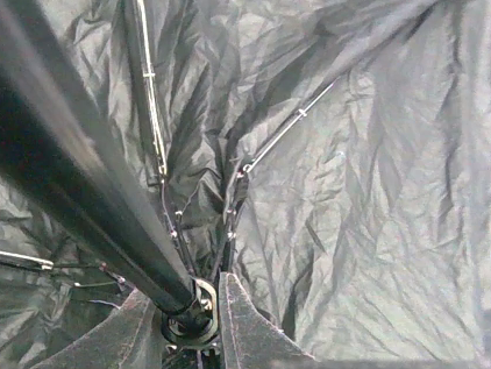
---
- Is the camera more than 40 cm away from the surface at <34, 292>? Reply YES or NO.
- NO
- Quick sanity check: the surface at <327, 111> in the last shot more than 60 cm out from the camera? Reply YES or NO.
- NO
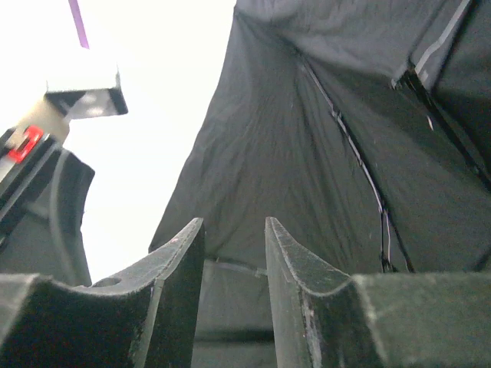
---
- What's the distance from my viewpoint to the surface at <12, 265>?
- 16.1 cm
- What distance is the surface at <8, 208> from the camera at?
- 15.2 cm
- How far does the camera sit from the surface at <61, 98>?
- 17.3 cm
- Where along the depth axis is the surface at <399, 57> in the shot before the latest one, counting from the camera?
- 40.7 cm
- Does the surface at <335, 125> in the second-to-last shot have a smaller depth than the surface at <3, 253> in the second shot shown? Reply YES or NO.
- NO
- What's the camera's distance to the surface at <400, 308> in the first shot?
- 33.8 cm
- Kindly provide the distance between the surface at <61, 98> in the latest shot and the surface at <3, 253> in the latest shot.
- 9.1 cm
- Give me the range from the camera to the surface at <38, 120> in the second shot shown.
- 16.6 cm
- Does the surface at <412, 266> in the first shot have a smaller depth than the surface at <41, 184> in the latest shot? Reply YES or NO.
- NO
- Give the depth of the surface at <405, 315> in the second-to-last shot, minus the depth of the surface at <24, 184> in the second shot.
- 18.3 cm
